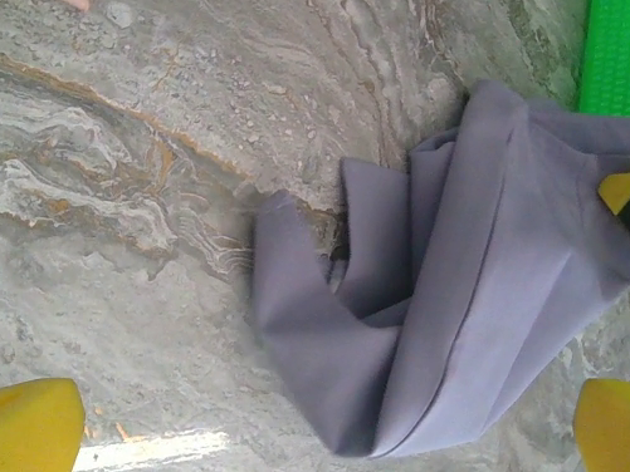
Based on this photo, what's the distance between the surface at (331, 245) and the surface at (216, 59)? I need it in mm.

124

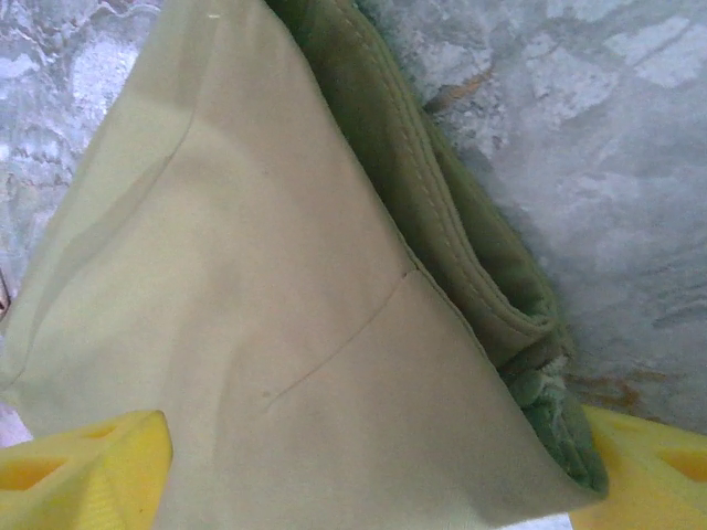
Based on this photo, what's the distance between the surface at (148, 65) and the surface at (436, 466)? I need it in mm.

181

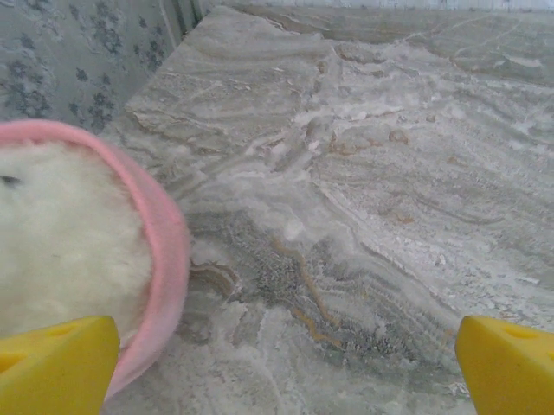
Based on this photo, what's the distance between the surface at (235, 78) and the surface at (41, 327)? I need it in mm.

267

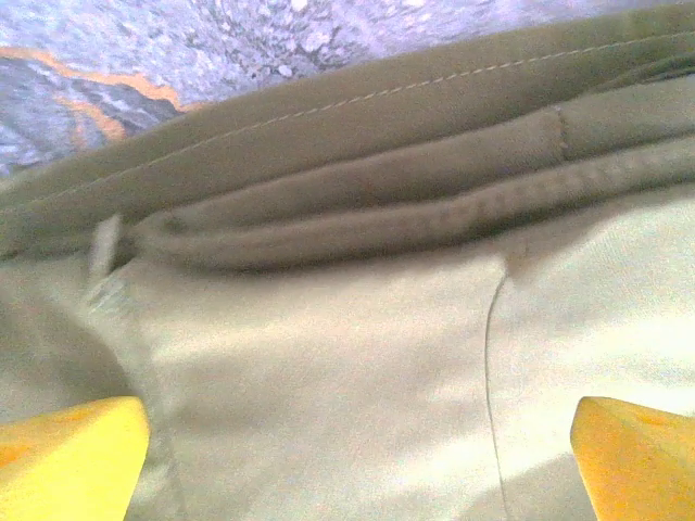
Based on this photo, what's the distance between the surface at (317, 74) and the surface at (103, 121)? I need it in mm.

47

